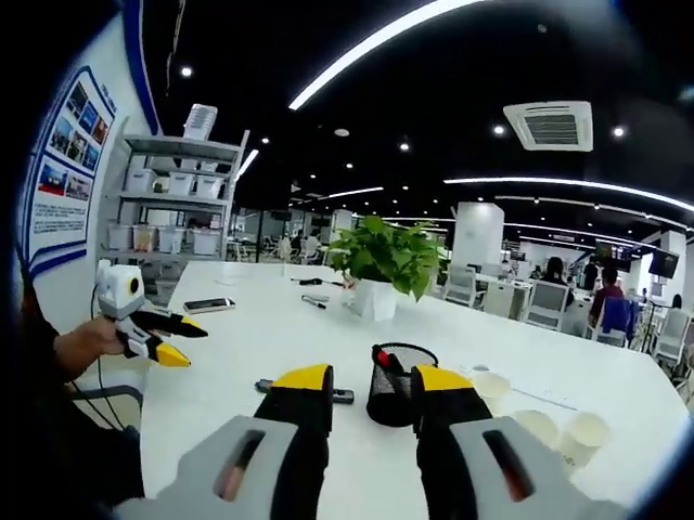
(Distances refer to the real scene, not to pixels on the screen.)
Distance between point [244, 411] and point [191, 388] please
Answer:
0.068 metres
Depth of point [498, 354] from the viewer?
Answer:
0.339 metres
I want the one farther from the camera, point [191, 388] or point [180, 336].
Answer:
Point [180, 336]
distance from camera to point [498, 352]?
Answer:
0.345 metres
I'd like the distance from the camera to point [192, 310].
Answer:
0.270 metres
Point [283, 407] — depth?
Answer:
0.069 metres
